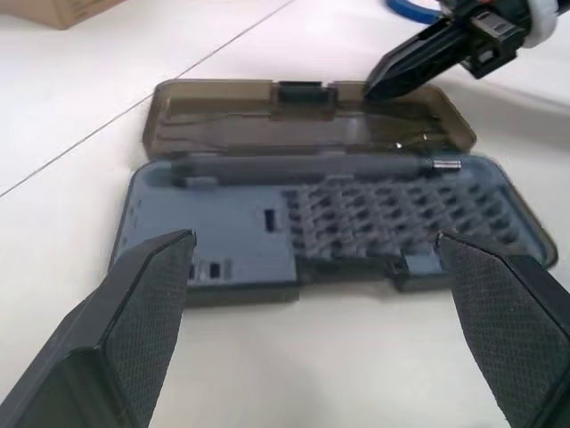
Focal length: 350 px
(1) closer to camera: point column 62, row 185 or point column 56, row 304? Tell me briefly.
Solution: Point column 56, row 304 is the nearer one.
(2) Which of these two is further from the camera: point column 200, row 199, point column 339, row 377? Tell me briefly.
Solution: point column 200, row 199
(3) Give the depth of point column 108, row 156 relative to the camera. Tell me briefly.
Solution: Close to 21.4 cm.
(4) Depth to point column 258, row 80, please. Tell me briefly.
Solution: Depth: 26.1 cm.
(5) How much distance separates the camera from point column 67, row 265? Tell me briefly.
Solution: It's roughly 16.3 cm from the lens.
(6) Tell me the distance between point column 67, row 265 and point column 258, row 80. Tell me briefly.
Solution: They're about 17.8 cm apart.
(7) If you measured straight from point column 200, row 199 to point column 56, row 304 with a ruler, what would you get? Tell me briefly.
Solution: About 7.9 cm, straight-line.
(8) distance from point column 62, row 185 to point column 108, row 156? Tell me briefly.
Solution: Approximately 3.1 cm.
